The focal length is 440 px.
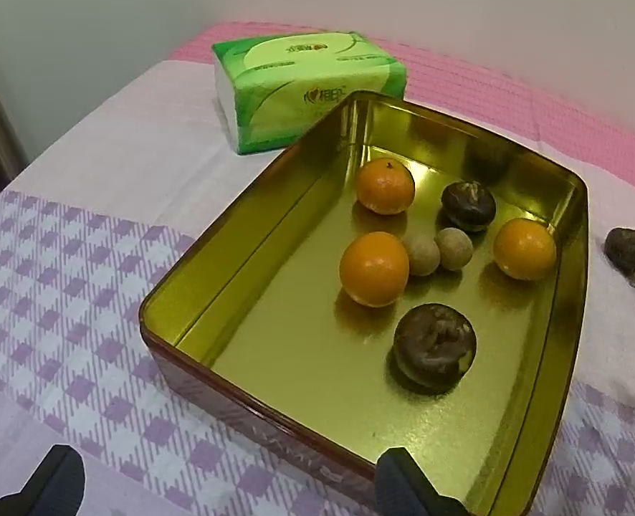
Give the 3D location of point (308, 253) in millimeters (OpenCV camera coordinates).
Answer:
(-5, -3, 262)

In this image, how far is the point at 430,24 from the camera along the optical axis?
18.57 inches

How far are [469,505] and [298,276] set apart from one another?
0.494ft

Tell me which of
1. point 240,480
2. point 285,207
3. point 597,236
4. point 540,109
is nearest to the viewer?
point 240,480

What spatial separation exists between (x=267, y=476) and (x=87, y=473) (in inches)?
3.38

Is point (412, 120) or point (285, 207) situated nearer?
point (285, 207)

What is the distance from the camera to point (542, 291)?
25.3 cm

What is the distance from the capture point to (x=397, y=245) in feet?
0.743

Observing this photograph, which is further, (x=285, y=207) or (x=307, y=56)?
(x=307, y=56)

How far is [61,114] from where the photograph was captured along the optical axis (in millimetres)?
811

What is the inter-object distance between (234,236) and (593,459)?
0.732ft

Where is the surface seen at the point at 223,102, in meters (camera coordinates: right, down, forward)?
(-0.070, -0.127, 0.338)

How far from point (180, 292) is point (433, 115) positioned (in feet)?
0.686

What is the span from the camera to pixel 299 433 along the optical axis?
144mm

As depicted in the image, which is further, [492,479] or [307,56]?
[307,56]

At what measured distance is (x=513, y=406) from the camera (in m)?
0.203

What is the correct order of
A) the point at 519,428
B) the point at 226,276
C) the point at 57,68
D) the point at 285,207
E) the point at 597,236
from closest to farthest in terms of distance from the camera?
the point at 519,428
the point at 226,276
the point at 285,207
the point at 597,236
the point at 57,68

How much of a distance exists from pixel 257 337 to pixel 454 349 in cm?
9.8

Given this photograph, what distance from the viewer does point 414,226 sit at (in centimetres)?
28.2

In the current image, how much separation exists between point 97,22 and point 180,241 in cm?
59.4

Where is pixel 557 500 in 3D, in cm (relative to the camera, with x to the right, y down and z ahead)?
(12.3, 10.7, 16.9)

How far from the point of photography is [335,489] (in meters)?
0.172

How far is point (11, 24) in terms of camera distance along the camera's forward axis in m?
0.649
